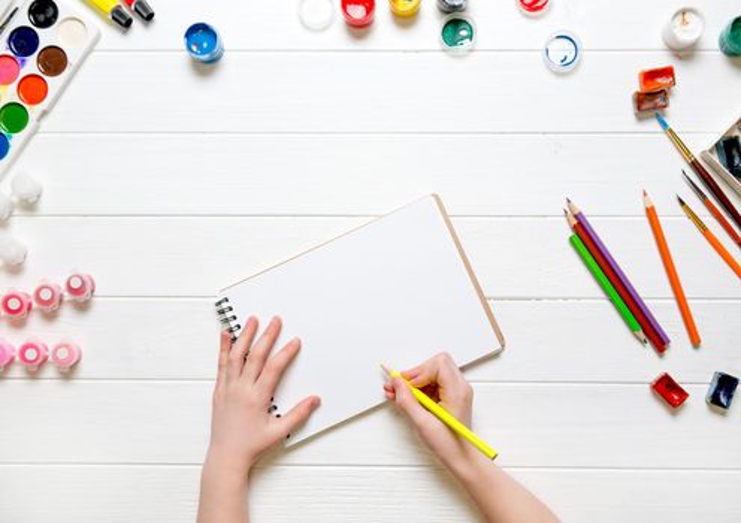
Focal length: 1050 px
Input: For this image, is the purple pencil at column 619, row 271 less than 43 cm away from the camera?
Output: No.
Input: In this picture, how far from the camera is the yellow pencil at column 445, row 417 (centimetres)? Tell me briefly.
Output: Around 92.9 cm.
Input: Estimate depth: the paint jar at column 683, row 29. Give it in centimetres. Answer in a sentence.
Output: That's 97.8 cm.
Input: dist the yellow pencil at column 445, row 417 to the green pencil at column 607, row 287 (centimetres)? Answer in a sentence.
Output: I get 19.5 cm.
